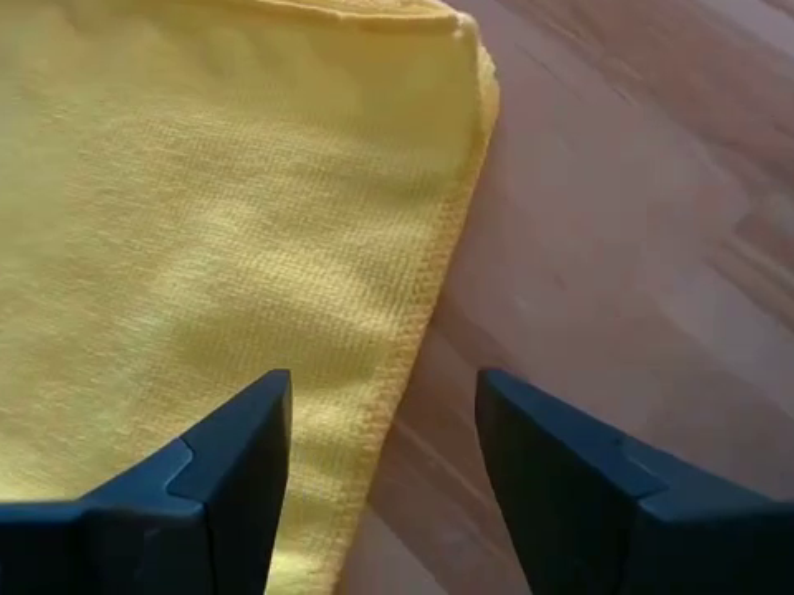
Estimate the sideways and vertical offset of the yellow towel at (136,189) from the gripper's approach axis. left by 7.4 centimetres and up by 2.9 centimetres
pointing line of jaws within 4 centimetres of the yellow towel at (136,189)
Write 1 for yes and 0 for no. 0
